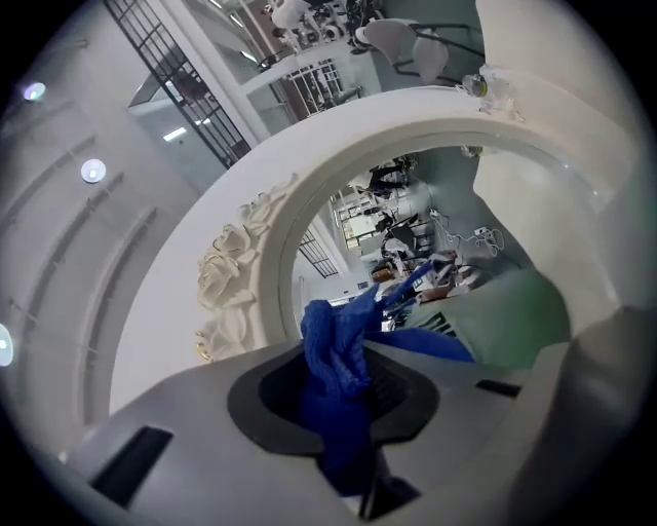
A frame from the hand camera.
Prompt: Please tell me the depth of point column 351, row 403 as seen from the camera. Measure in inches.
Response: approximately 2.8 inches

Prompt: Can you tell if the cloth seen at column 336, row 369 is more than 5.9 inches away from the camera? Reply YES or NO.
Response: NO

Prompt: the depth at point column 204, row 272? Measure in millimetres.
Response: approximately 128 millimetres

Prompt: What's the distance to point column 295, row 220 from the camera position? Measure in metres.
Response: approximately 0.197 metres

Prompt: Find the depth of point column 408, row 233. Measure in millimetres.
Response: approximately 3068 millimetres

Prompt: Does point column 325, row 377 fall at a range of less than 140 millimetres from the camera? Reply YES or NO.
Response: YES

